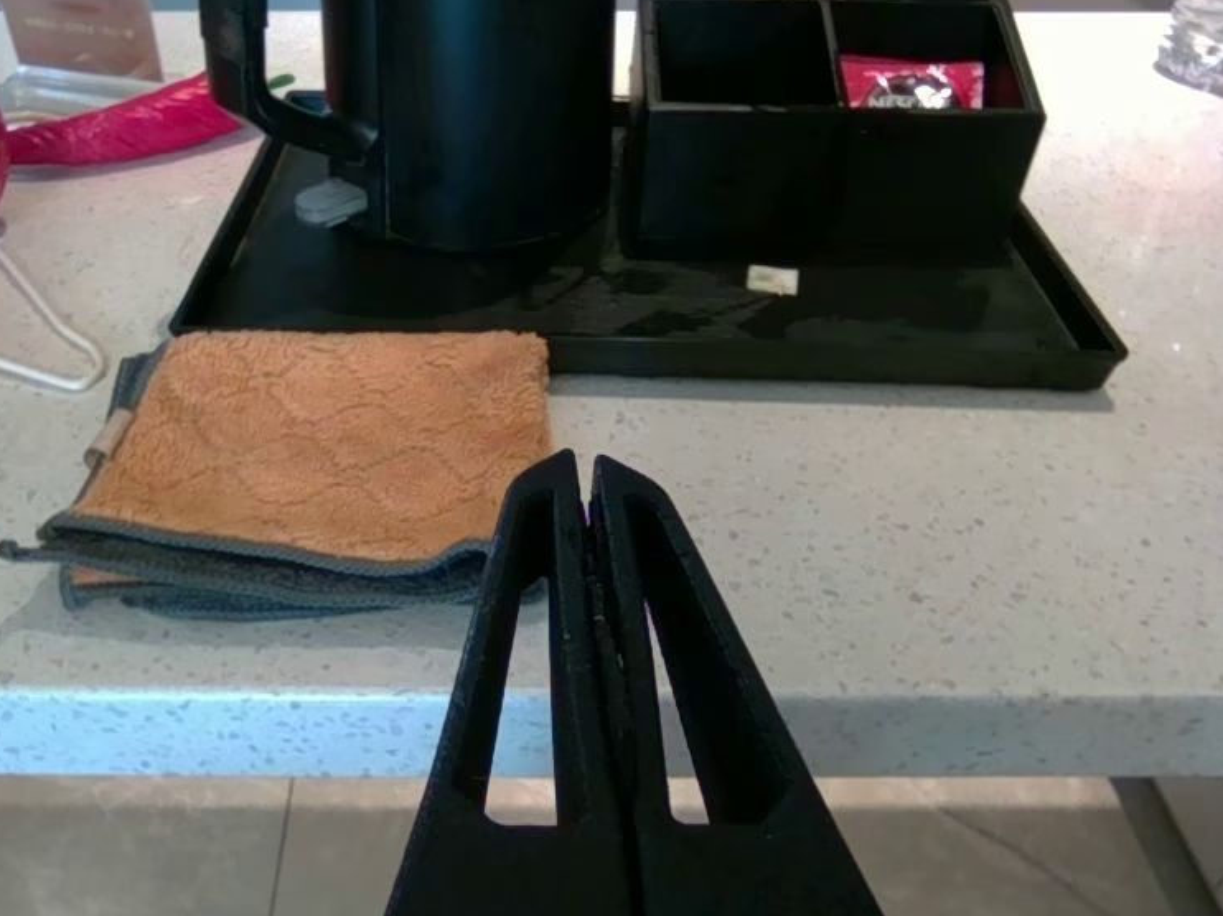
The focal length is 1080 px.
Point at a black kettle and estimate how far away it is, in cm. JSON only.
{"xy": [459, 134], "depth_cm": 44.0}
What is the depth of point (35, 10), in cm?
61.0
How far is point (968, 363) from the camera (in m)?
0.406
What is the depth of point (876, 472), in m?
0.372
